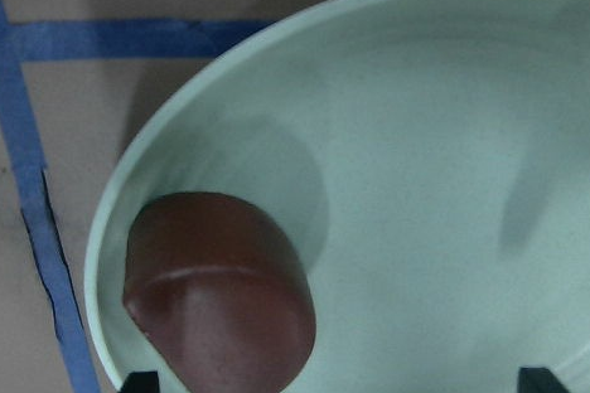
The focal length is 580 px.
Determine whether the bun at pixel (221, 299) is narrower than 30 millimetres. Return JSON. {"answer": false}
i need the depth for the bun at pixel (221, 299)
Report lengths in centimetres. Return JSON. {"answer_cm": 14.2}
